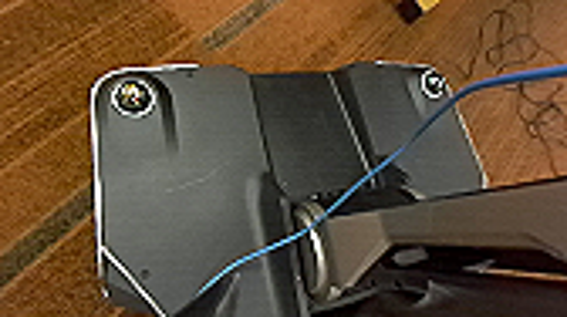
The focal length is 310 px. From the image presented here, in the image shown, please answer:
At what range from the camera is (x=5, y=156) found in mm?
602

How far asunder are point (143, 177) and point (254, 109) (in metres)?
0.183

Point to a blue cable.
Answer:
(332,207)

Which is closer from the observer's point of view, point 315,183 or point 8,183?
point 315,183

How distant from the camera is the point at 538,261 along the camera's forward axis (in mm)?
198

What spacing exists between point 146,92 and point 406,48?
0.873m

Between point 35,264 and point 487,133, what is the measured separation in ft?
4.288

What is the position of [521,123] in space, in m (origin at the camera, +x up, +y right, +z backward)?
(0.130, 0.869, -1.114)

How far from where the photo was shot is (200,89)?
45.2 centimetres

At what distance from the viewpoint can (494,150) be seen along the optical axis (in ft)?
3.446

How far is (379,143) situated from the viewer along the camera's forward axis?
20.71 inches

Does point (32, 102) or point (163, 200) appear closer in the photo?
point (163, 200)

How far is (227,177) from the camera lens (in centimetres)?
42.3

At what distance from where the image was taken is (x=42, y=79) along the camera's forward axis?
646 millimetres

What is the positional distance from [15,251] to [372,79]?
75.5 centimetres

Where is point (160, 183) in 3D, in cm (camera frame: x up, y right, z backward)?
(-3.3, -16.0, -39.8)

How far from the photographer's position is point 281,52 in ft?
2.738
